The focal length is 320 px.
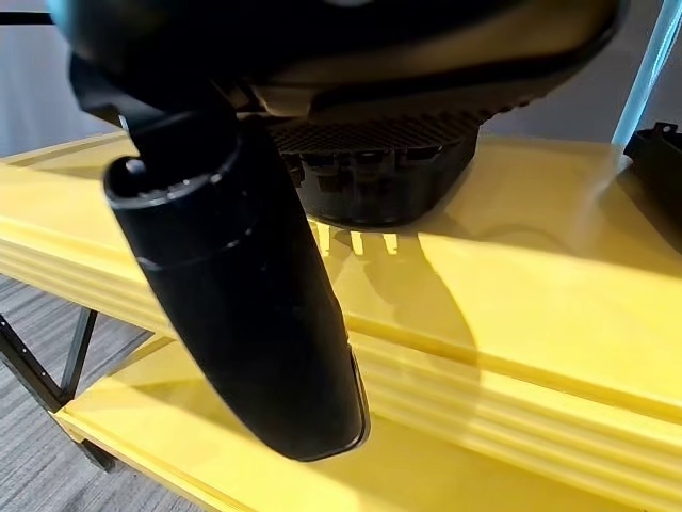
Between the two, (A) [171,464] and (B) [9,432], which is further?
(B) [9,432]

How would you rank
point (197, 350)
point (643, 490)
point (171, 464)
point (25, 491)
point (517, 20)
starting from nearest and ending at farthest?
point (517, 20) → point (197, 350) → point (643, 490) → point (171, 464) → point (25, 491)

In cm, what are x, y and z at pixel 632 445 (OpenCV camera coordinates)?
(9.9, 6.1, 10.7)

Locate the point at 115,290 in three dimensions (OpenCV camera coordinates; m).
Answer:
(-0.134, 0.014, 0.192)

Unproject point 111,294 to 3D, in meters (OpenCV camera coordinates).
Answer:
(-0.140, 0.017, 0.197)

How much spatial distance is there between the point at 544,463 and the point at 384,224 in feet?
0.47

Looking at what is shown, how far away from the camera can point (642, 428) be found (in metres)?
0.11

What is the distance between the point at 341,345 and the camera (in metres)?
0.08

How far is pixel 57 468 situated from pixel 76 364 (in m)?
0.27

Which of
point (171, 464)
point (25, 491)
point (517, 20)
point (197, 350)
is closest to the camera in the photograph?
point (517, 20)

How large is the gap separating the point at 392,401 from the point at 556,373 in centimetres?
6.5

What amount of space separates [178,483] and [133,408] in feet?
0.66

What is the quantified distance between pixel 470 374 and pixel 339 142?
10.0cm

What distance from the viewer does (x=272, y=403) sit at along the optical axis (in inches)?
2.83

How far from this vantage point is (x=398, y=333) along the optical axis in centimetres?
14.1

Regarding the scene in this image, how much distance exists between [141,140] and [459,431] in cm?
14.6

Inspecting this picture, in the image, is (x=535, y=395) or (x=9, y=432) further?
(x=9, y=432)

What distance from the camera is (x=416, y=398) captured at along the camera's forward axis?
0.448ft

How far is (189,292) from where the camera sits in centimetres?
6.0

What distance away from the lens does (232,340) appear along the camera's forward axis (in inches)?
2.54

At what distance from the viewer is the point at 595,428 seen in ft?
0.36

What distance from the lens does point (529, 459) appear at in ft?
0.41
